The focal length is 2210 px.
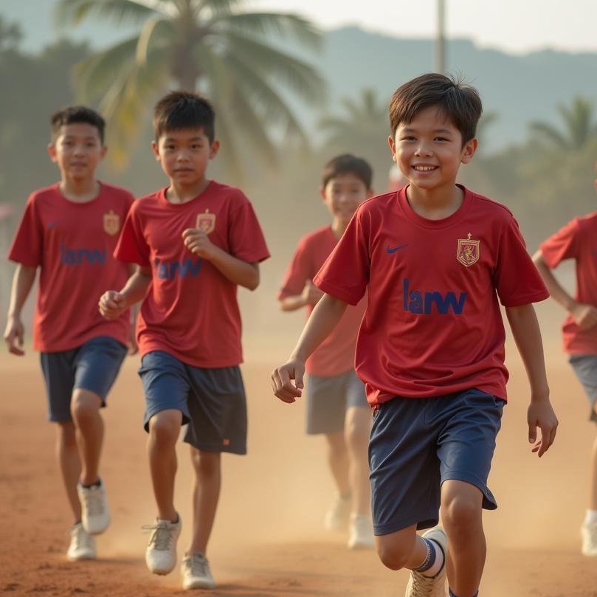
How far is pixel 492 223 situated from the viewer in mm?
7564

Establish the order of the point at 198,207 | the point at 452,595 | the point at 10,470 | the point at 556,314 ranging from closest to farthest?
the point at 452,595
the point at 198,207
the point at 10,470
the point at 556,314

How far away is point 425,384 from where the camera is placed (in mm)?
7451

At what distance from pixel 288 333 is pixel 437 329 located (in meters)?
66.0

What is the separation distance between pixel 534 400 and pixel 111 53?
51.4 metres

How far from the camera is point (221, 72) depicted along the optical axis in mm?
56471

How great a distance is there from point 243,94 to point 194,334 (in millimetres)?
49509

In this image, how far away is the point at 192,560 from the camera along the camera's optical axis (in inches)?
408

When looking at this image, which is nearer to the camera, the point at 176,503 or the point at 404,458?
the point at 404,458

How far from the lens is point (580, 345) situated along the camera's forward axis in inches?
484

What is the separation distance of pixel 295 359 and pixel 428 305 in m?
0.51

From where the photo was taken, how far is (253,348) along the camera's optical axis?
176 feet

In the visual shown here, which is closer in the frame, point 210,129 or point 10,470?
point 210,129

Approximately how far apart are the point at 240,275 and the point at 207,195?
59 cm

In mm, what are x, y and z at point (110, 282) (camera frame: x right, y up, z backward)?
(-1009, 87, -11858)

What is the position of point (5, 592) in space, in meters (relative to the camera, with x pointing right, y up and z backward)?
(-1.33, -1.34, -10.06)

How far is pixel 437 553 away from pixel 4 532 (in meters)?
5.77

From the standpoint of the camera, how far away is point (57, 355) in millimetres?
11835

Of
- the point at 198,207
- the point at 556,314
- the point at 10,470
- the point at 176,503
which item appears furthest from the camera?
the point at 556,314

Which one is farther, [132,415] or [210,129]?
[132,415]

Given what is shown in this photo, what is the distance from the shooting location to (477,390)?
7.45 meters

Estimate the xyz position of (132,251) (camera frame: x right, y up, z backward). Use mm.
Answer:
(-793, 226, -10559)

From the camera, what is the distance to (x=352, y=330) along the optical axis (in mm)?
13355
